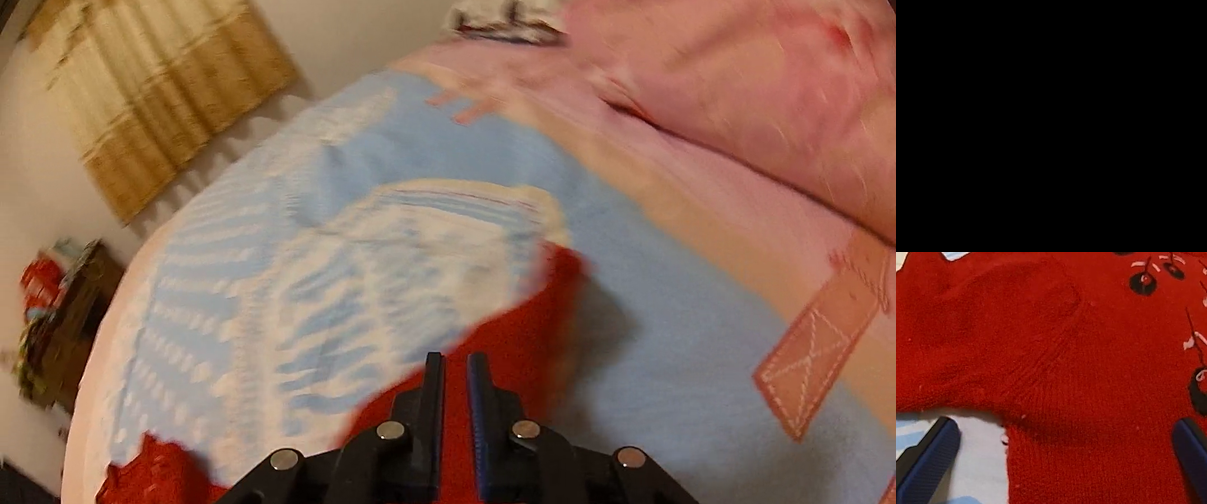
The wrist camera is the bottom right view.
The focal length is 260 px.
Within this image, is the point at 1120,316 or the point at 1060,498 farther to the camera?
the point at 1120,316

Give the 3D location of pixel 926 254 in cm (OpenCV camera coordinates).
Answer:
(-10.3, -9.6, 17.0)

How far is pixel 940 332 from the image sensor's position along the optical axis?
13.6cm

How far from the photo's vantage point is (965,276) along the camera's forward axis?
0.564ft

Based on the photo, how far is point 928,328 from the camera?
0.452 ft

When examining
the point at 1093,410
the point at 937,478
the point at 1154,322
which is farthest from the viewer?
the point at 1154,322

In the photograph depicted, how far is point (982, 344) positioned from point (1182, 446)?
0.355ft

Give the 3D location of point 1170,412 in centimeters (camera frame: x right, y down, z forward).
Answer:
(5.4, 1.7, 10.8)

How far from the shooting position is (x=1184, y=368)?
4.79 inches

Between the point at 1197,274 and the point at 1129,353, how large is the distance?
131 millimetres

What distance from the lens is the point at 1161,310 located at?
0.489 ft

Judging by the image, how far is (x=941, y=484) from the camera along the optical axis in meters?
0.094

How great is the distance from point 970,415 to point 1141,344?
9.5cm

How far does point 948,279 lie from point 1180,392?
6.68 inches

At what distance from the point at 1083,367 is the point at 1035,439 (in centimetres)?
4.2

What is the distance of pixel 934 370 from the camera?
11.9cm

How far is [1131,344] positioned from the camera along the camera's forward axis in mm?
131

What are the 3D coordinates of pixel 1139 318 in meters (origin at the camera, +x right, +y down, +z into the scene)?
(0.053, -0.035, 0.143)

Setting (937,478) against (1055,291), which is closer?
(937,478)

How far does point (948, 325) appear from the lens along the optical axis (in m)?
0.139

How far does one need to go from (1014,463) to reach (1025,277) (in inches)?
4.92

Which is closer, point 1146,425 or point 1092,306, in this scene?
point 1146,425

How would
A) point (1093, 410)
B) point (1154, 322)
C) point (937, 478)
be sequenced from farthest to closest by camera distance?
point (1154, 322) > point (1093, 410) > point (937, 478)
